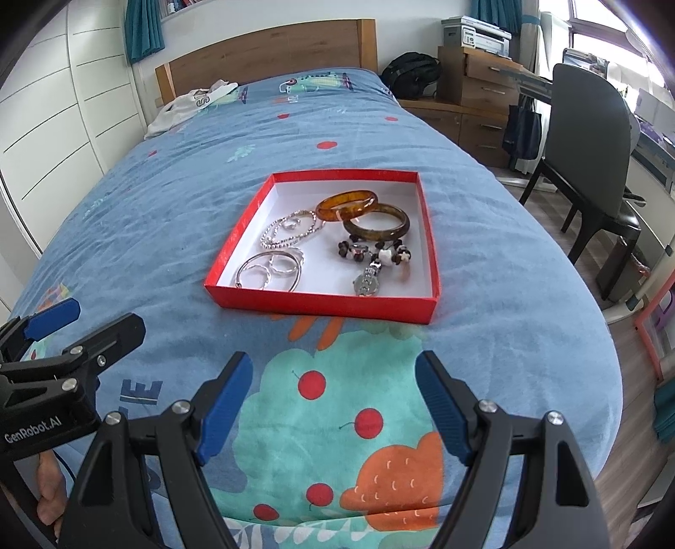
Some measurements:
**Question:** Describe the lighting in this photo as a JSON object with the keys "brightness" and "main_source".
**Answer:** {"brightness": "bright", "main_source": "daylight from the window"}

**Question:** Which is nearer to us in this shot, the shallow red box at (321, 302) or the spot at pixel (497, 91)?
**Answer:** The shallow red box at (321, 302).

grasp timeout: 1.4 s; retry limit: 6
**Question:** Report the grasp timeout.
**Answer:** 1.4 s

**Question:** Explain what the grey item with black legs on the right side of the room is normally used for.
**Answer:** It is a chair, normally used for sitting on.

**Question:** what depth is the spot at (373, 258) at
Roughly is fine.
**Answer:** 0.26 metres.

**Question:** checking depth order, the spot at pixel (161, 241) or the black bag at (411, 74) nearer the camera?
**Answer:** The spot at pixel (161, 241).

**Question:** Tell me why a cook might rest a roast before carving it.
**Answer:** Resting a roast lets it hold on to more of its juices when it is cut.

**Question:** Which is closer: the spot at pixel (188, 134), the spot at pixel (260, 432)?
**Answer:** The spot at pixel (260, 432).

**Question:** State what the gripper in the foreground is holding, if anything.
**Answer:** The gripper isn't holding anything; its jaws are open and empty.

